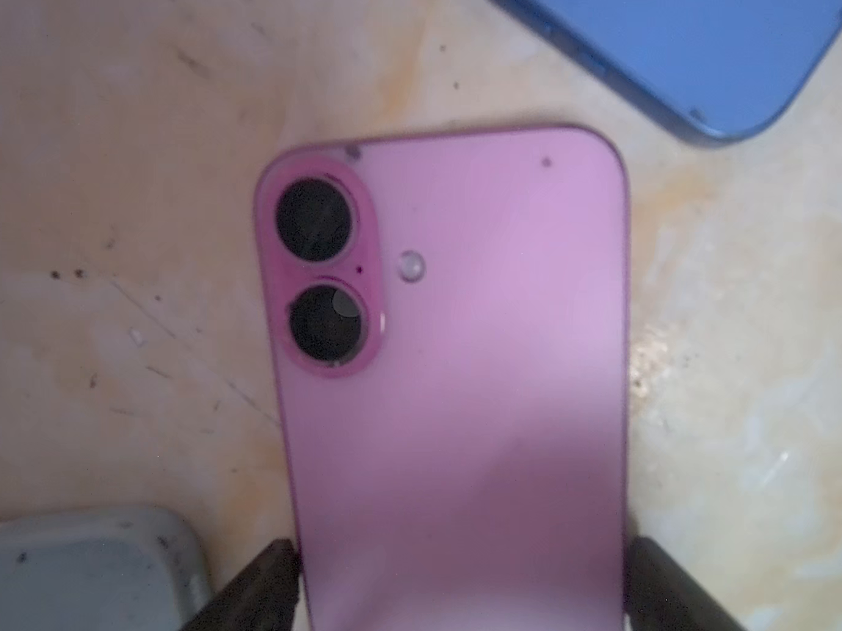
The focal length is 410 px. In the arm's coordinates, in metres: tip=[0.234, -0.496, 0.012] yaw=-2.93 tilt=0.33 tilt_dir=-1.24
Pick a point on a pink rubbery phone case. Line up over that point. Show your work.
Pink rubbery phone case: at (457, 442)
Where the gripper would land: (456, 569)
Gap right in the picture ≈ 0.001 m
Gap up in the picture ≈ 0.030 m
Picture right, in the arm's axes = (cos(yaw), sin(yaw)) = (cos(-2.93), sin(-2.93)) = (-0.978, -0.210)
Picture up, in the arm's axes = (-sin(yaw), cos(yaw)) = (0.210, -0.978)
Move = gap right × picture right + gap up × picture up = 0.001 × (-0.978, -0.210) + 0.030 × (0.210, -0.978) = (0.005, -0.030) m
Target = tip + move = (0.234, -0.496) + (0.005, -0.030) = (0.239, -0.526) m
Distance to move = √(0.005² + (-0.030)²) = 0.030 m
Lined up already (within 0.02 m)? 0.030 ≥ 0.02, so no
